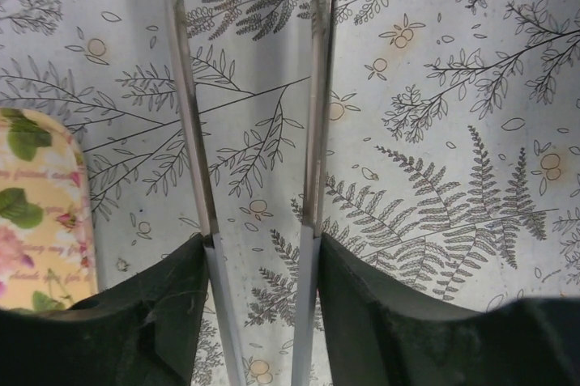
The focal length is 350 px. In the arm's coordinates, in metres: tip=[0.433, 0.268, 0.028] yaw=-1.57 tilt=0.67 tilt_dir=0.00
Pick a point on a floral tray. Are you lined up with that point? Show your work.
Floral tray: at (23, 270)
Going straight down, the gripper lands at: (262, 226)
Error right in the image ≈ -0.118 m
Error up in the image ≈ -0.021 m
Image right, in the arm's axes = (cos(yaw), sin(yaw)) = (cos(-1.57), sin(-1.57)) = (0.001, -1.000)
Image up, in the arm's axes = (-sin(yaw), cos(yaw)) = (1.000, 0.001)
Move = error right × image right + error up × image up = -0.118 × (0.001, -1.000) + (-0.021) × (1.000, 0.001) = (-0.021, 0.118) m
Goal = tip + move = (0.433, 0.268) + (-0.021, 0.118) = (0.412, 0.386) m
Length of the move = √((-0.021)² + 0.118²) = 0.120 m
Lined up (within 0.02 m)? 0.120 ≥ 0.02, so no
